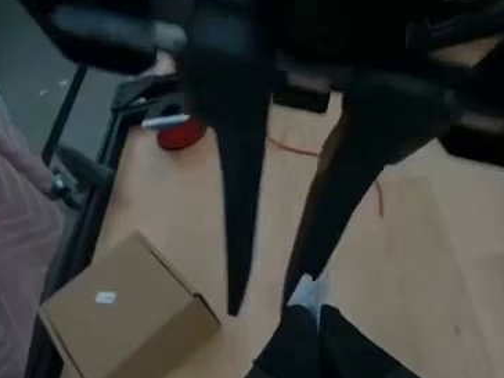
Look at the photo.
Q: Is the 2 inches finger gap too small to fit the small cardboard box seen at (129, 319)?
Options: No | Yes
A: Yes
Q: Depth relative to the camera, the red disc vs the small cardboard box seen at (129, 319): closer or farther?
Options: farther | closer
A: farther
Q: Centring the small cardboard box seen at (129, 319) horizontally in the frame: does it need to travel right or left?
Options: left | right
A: right
